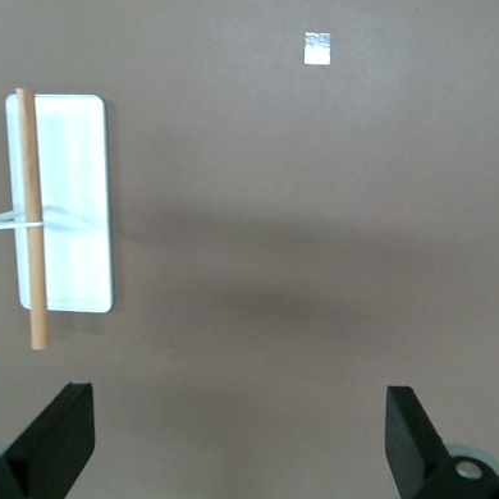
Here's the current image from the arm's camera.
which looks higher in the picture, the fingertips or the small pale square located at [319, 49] the small pale square located at [319, 49]
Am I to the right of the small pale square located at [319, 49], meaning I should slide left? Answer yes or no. no
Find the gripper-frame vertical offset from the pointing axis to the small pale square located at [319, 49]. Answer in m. 0.191 up
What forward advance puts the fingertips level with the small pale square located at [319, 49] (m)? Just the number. 0.352
